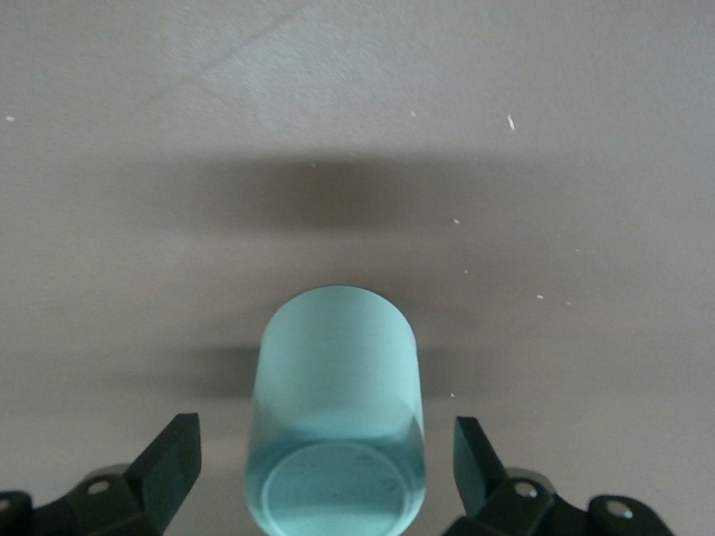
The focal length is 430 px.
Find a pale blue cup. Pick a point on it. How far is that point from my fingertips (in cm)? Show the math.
Where the fingertips would meet: at (331, 427), depth ~ 16.4 cm
Pale blue cup: at (336, 468), depth ~ 12.1 cm
Ahead = object depth - fingertip depth = 12.1 - 16.4 = -4.3 cm
Right of the fingertips ~ 0.4 cm
Down from the fingertips ~ -0.4 cm
Total distance = sqrt(ahead**2 + right**2 + down**2) = sqrt((-4.3)**2 + 0.4**2 + (-0.4)**2) = 4.3 cm
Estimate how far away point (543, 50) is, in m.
0.167
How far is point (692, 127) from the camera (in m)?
0.179
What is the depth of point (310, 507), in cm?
12.6
